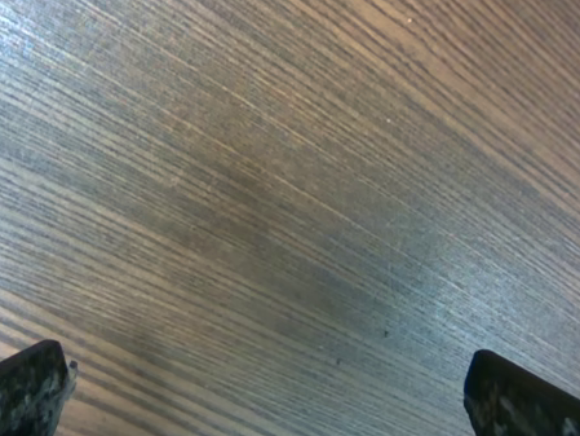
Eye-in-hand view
From the look of it, the point at (275, 400) is 151 millimeters from the camera.
Seen from the camera, the point at (196, 243) lies at a depth of 133 millimeters.
From the camera's viewpoint, the farther of the point at (578, 155) and the point at (58, 243) is the point at (578, 155).
